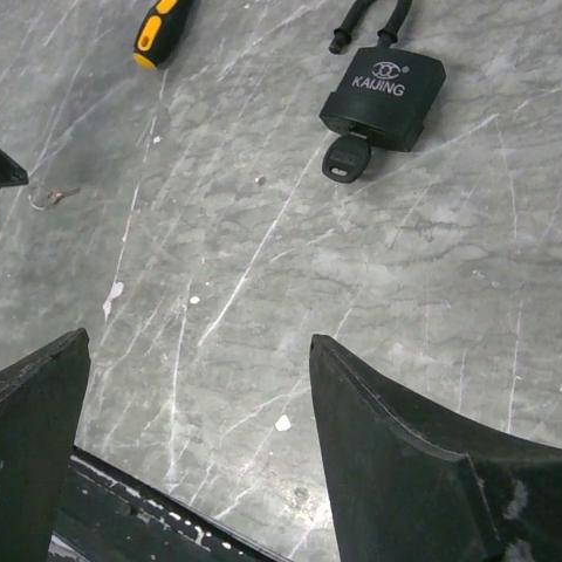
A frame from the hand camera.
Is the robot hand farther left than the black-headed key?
Yes.
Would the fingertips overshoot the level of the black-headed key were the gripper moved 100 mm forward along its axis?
No.
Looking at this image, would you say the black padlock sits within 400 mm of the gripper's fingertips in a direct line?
Yes.
